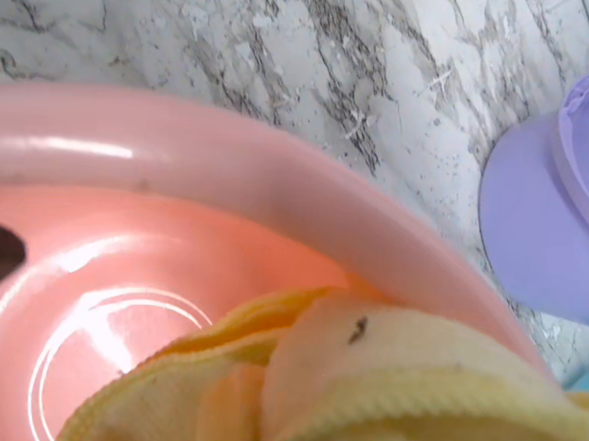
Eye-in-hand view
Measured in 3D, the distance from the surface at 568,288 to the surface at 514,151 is 4.3 in.
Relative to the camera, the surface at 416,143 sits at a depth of 14.8 in.
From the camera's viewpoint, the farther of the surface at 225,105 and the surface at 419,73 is the surface at 419,73.
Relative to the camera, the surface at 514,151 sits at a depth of 15.2 in.
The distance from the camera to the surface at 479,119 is 16.0 in.
